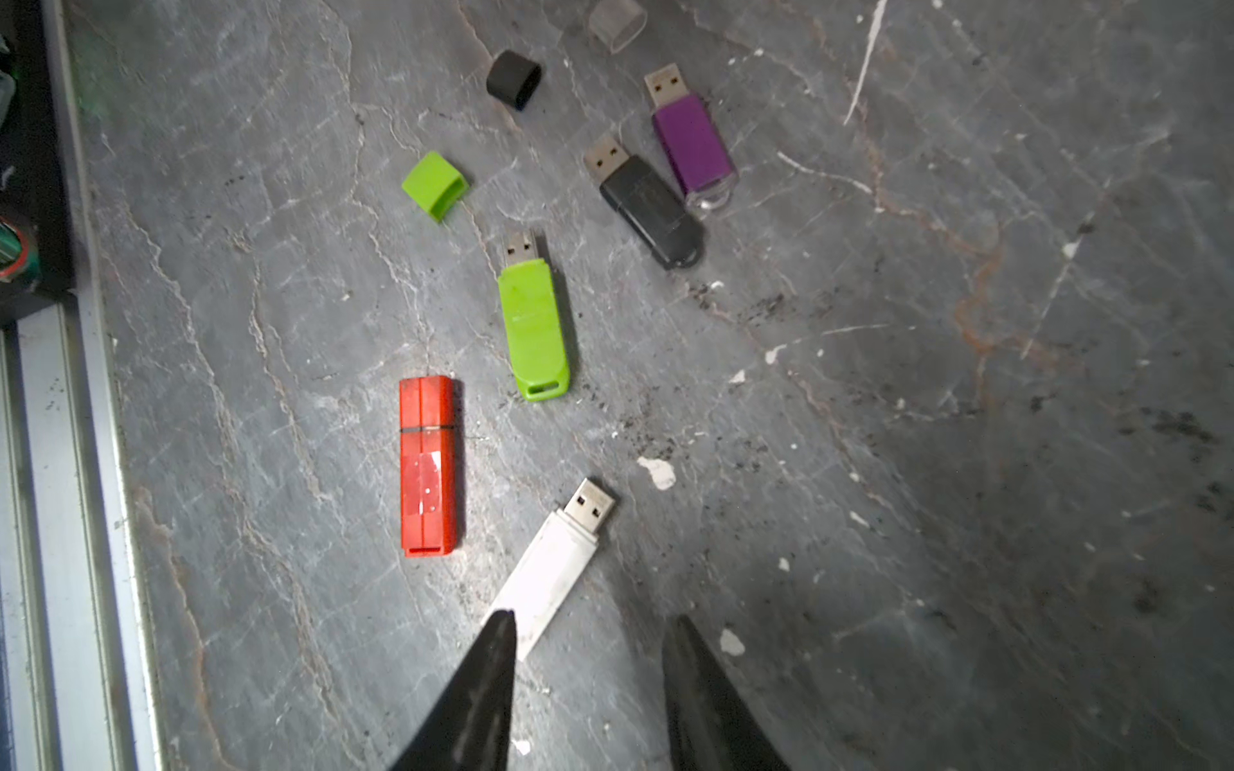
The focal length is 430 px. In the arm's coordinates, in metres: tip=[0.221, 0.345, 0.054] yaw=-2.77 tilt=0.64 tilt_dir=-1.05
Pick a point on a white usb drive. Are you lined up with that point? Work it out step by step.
White usb drive: pixel (559, 552)
Going straight down, the gripper lands at: (612, 579)
Error right in the image: about -0.016 m
Error up in the image: about 0.008 m
Image right, in the arm's axes = (cos(yaw), sin(yaw)) = (cos(-2.77), sin(-2.77)) = (-0.932, -0.363)
Image up, in the arm's axes = (-sin(yaw), cos(yaw)) = (0.363, -0.932)
Move = error right * image right + error up * image up = -0.016 * (-0.932, -0.363) + 0.008 * (0.363, -0.932) = (0.018, -0.002) m
New position = tip + move = (0.221, 0.345) + (0.018, -0.002) = (0.239, 0.343) m
Distance to move = sqrt(0.018^2 + (-0.002)^2) = 0.018 m
Lined up (within 0.02 m)? 0.018 < 0.02, so yes
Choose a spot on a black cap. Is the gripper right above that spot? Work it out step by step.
Black cap: pixel (511, 81)
Going straight down, the gripper lands at: (612, 579)
Error right in the image: about -0.036 m
Error up in the image: about 0.166 m
Image right, in the arm's axes = (cos(yaw), sin(yaw)) = (cos(-2.77), sin(-2.77)) = (-0.932, -0.363)
Image up, in the arm's axes = (-sin(yaw), cos(yaw)) = (0.363, -0.932)
Move = error right * image right + error up * image up = -0.036 * (-0.932, -0.363) + 0.166 * (0.363, -0.932) = (0.094, -0.142) m
New position = tip + move = (0.221, 0.345) + (0.094, -0.142) = (0.315, 0.203) m
Distance to move = sqrt(0.094^2 + (-0.142)^2) = 0.170 m
Lined up (within 0.02 m)? 0.170 >= 0.02, so no
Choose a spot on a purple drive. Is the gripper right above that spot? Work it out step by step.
Purple drive: pixel (688, 135)
Going straight down, the gripper lands at: (612, 579)
Error right in the image: about 0.027 m
Error up in the image: about 0.139 m
Image right, in the arm's axes = (cos(yaw), sin(yaw)) = (cos(-2.77), sin(-2.77)) = (-0.932, -0.363)
Image up, in the arm's axes = (-sin(yaw), cos(yaw)) = (0.363, -0.932)
Move = error right * image right + error up * image up = 0.027 * (-0.932, -0.363) + 0.139 * (0.363, -0.932) = (0.025, -0.139) m
New position = tip + move = (0.221, 0.345) + (0.025, -0.139) = (0.246, 0.206) m
Distance to move = sqrt(0.025^2 + (-0.139)^2) = 0.141 m
Lined up (within 0.02 m)? 0.141 >= 0.02, so no
